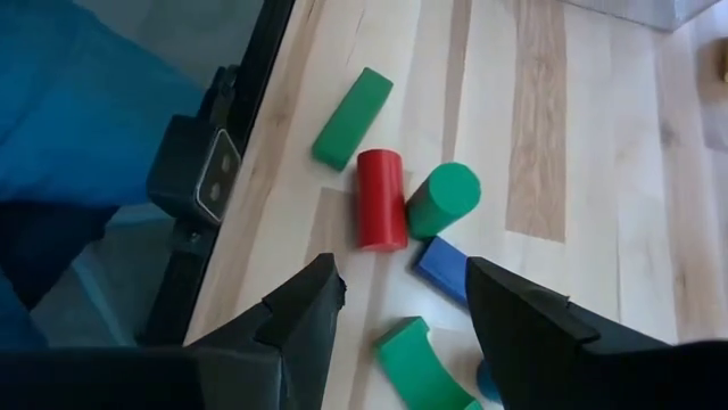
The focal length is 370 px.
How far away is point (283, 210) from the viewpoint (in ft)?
0.774

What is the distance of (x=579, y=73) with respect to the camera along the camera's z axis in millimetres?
315

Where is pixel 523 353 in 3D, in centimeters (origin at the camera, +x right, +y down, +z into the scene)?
(3.1, 2.9, 7.4)

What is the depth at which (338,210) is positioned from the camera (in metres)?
0.242

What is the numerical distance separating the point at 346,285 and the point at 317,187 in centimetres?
6.6

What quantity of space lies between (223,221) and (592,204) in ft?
0.857

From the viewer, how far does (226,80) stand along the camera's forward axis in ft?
0.717

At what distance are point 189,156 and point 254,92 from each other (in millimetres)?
93

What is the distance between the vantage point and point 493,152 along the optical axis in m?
0.276

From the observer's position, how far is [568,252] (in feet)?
0.858

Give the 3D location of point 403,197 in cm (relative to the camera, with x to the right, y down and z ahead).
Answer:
(2.0, -0.6, 23.1)

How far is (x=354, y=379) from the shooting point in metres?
0.213

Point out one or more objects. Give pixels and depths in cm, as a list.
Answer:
- green bar (354, 117): 24.9 cm
- red cylinder (381, 199): 22.1 cm
- blue block (447, 270): 22.7 cm
- green cylinder (443, 199): 19.2 cm
- green arch (420, 359): 21.2 cm

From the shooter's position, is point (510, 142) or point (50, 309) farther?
point (50, 309)

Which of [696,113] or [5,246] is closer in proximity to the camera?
[696,113]

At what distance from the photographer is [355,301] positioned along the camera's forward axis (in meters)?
0.226

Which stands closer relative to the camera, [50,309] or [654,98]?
[654,98]

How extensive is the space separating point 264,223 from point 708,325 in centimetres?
31.7
